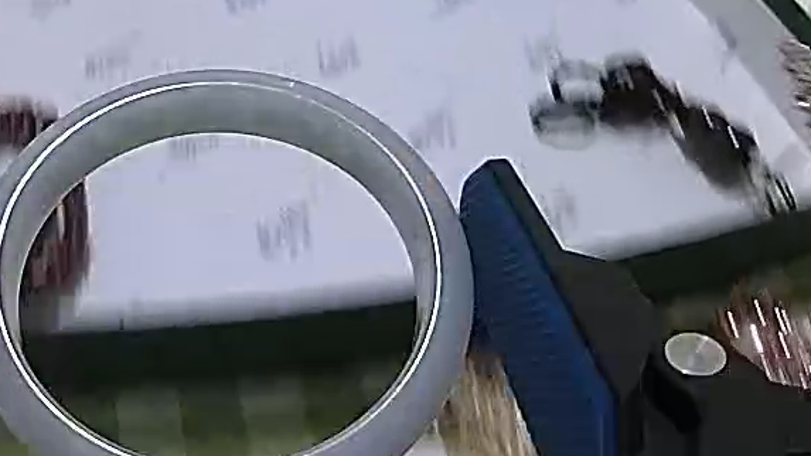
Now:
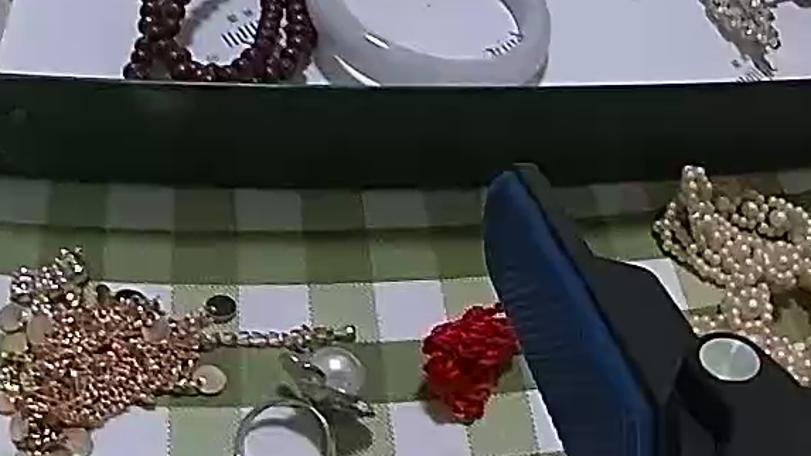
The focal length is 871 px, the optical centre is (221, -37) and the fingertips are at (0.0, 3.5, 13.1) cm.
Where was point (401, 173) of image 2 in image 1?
[166, 367]
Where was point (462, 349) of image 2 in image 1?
out of view
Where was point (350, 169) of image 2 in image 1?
[113, 368]
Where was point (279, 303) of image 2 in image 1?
out of view
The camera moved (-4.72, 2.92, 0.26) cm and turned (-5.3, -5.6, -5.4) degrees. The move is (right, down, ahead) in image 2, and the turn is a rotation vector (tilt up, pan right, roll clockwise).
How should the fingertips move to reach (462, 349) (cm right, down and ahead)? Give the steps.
In image 1: out of view, so can't triangulate
Depth ≈ 14.8 cm
Right of the camera ≈ 4.5 cm
Down from the camera ≈ 7.3 cm
Offset = (right, down, depth) - fingertips = (4.5, 7.3, 14.8) - (0.0, 3.5, 13.1) = (4.5, 3.8, 1.7) cm
Would the fingertips close on that exact spot? no
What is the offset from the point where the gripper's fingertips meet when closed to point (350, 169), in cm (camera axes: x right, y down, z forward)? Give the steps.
In image 1: (113, 368)
Lens distortion: too large to triangulate
Depth ≈ 18.8 cm
Right of the camera ≈ 2.9 cm
Down from the camera ≈ 4.6 cm
Offset = (right, down, depth) - fingertips = (2.9, 4.6, 18.8) - (0.0, 3.5, 13.1) = (2.9, 1.1, 5.7) cm
Would the fingertips close on that exact spot? no
